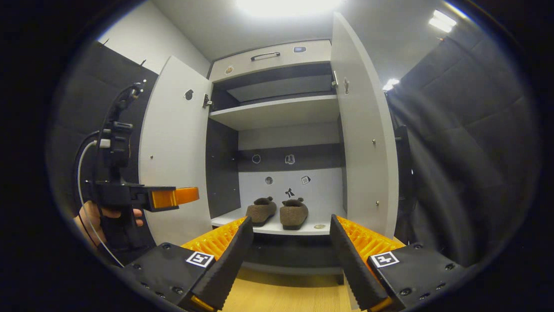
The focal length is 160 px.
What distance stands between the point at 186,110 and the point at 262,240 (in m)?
0.70

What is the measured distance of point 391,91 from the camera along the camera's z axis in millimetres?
951

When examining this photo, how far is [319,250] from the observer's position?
538mm

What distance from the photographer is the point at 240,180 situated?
30.05 inches

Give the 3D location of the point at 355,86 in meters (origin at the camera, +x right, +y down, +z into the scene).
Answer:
(0.139, -0.143, 0.239)

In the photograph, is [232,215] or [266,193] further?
[266,193]

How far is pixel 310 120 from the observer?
660mm

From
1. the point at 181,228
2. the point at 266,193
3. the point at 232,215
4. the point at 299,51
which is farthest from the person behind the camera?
the point at 266,193

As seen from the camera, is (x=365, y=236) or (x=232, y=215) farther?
(x=232, y=215)

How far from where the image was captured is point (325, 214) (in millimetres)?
579

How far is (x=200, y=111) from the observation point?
49.6cm

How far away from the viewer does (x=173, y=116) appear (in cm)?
37.2

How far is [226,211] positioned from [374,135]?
62.5 cm

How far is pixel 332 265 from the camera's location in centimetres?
40.6

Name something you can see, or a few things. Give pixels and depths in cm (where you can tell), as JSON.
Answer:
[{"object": "small round disc", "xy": [319, 227], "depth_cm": 43.5}, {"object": "wooden floor", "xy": [292, 301]}, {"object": "cable", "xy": [79, 166]}]

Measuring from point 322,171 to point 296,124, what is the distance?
264mm

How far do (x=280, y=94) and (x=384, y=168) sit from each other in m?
0.65

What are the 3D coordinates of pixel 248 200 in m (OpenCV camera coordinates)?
(-0.141, 0.244, 0.743)
